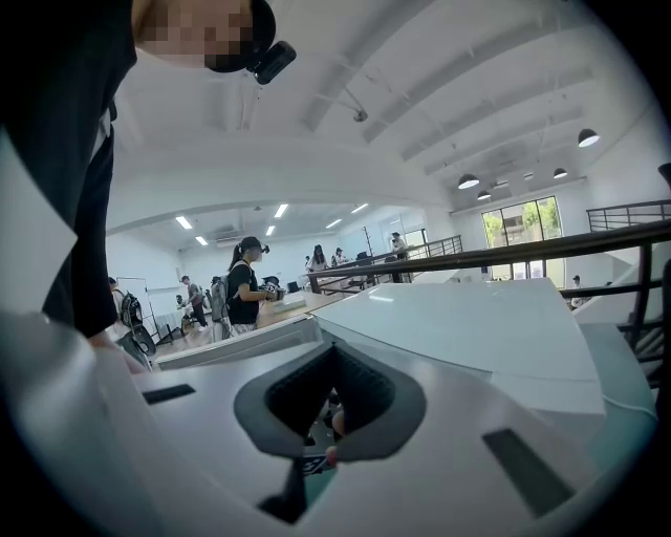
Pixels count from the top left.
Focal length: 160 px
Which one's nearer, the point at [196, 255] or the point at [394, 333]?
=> The point at [394, 333].
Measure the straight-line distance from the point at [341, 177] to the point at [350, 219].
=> Around 6.8 feet.
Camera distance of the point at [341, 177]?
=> Around 9.3 feet.
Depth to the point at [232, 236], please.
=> Around 15.7 feet.
